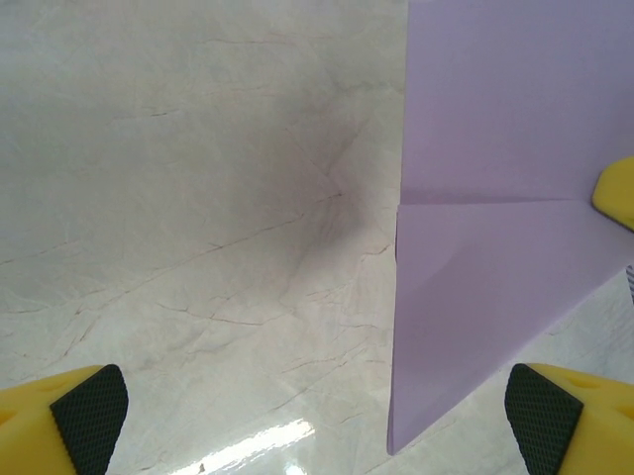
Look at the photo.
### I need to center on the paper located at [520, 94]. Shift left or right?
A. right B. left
A

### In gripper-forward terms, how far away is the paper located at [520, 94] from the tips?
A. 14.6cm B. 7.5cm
B

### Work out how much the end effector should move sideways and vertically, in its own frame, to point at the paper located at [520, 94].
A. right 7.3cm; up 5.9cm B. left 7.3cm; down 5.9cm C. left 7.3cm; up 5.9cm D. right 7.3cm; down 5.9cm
A

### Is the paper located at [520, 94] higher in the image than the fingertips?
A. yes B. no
A

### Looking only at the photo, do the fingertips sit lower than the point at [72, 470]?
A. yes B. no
B

